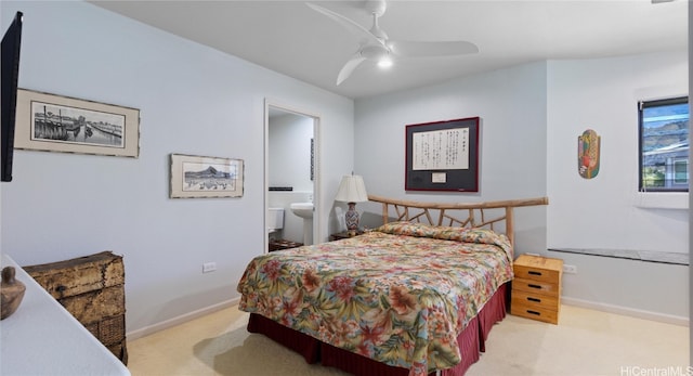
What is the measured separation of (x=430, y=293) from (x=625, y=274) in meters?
2.49

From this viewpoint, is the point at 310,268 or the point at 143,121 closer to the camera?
the point at 310,268

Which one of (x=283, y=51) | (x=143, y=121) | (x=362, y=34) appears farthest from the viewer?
(x=283, y=51)

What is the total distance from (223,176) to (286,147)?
101 inches

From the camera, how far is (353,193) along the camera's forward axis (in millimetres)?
4156

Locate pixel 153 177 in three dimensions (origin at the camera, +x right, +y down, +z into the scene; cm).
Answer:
(-164, -9, 269)

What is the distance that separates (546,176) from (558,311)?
53.3 inches

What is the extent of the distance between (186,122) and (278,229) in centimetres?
278

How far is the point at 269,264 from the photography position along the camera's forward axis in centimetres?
238

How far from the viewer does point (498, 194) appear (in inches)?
143

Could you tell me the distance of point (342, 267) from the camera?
2.21 m

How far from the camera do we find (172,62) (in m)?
2.81

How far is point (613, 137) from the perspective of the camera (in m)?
3.23

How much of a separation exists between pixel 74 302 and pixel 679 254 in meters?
4.91

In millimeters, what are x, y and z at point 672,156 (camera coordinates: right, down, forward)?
(3138, -302, 3047)

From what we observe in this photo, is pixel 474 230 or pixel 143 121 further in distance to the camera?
pixel 474 230

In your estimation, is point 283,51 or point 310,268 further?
point 283,51

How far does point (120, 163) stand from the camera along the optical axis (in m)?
2.50

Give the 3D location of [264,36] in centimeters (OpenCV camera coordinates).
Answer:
(-73, -135, 282)

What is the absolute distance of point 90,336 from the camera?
0.71m

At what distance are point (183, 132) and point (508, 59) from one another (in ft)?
10.8

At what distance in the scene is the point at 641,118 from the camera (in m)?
3.15

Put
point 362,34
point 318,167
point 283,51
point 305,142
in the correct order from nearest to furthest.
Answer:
point 362,34
point 283,51
point 318,167
point 305,142
